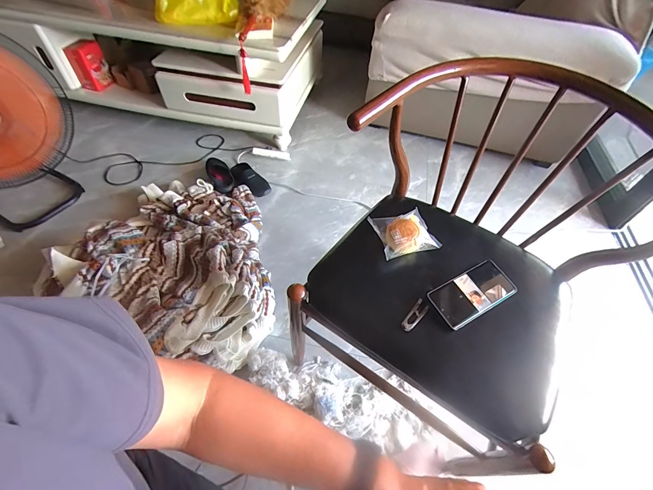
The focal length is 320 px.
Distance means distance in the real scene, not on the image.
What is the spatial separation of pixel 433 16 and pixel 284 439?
138.8cm

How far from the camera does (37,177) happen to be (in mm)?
1080

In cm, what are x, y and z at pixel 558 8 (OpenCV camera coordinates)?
(109.8, -112.0, 149.3)

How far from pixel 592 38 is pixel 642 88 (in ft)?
2.83

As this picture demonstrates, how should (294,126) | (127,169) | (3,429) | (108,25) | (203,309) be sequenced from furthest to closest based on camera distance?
(294,126)
(127,169)
(108,25)
(203,309)
(3,429)

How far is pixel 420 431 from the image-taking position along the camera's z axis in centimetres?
79.2

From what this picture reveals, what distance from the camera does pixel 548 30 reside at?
1075 millimetres

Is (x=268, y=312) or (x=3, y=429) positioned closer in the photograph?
(x=3, y=429)

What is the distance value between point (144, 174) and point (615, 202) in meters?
1.82

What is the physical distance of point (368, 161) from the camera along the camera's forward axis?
141.6 centimetres

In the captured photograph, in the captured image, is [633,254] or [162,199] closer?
[633,254]

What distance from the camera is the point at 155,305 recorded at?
0.79m

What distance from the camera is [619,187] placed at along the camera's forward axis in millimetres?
1186

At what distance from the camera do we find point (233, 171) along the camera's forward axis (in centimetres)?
127.5

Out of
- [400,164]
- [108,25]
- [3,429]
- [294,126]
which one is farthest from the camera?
[294,126]

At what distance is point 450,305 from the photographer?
21.48 inches

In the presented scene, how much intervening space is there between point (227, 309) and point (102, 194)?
27.57 inches

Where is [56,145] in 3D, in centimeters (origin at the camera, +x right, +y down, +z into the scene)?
(-91.5, -33.9, 107.0)

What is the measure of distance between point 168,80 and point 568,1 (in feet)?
5.97

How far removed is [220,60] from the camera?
111.3 centimetres

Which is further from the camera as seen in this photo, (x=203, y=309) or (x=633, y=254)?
(x=203, y=309)

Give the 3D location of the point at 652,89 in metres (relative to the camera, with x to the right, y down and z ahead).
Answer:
(1.609, -0.770, 1.557)

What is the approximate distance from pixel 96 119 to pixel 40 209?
0.44 metres
